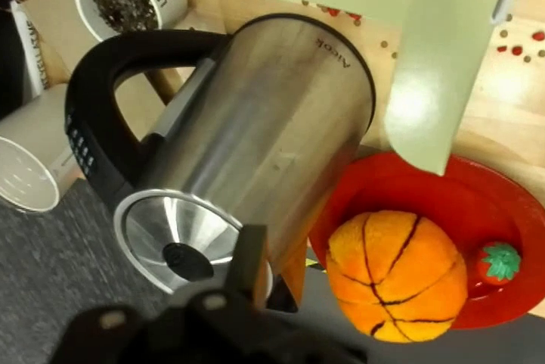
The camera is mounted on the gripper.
Prompt: To centre the orange pumpkin, which direction would be counterproductive to pan, left or right?
Response: left

Prompt: Which way should a virtual pan shift the view, right or left, so that the red plate near (x=514, y=214) drifts toward the centre?
Response: right

